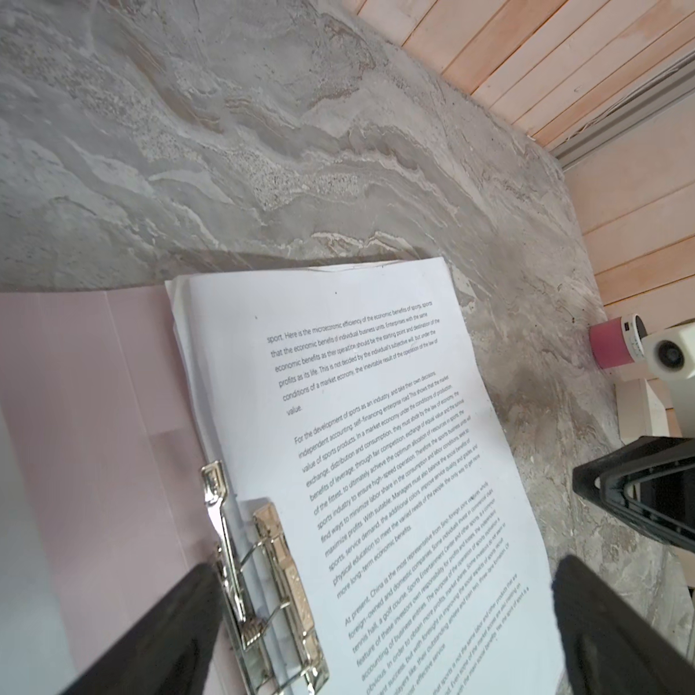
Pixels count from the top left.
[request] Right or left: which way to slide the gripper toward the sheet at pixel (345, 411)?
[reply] Left
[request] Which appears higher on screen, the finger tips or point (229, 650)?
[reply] The finger tips
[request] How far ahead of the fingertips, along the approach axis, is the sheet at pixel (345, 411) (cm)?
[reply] 11.5 centimetres
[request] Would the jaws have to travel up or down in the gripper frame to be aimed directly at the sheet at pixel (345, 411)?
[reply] Down
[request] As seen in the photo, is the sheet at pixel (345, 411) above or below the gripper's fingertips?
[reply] Above
